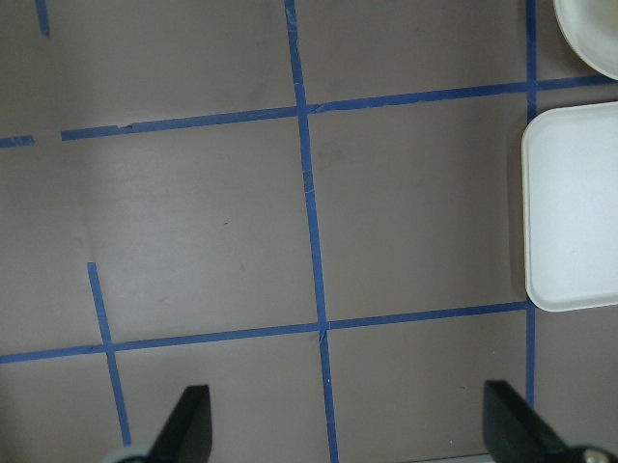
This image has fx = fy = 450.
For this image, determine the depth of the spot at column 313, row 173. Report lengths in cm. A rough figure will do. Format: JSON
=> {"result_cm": 48}
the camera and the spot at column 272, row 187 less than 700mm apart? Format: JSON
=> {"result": true}
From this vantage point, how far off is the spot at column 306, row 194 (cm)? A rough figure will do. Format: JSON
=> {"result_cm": 48}
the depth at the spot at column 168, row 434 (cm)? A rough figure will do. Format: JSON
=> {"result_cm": 12}
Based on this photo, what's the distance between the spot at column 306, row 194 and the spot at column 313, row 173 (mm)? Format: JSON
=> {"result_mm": 24}
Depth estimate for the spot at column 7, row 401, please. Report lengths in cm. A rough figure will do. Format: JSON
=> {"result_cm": 53}
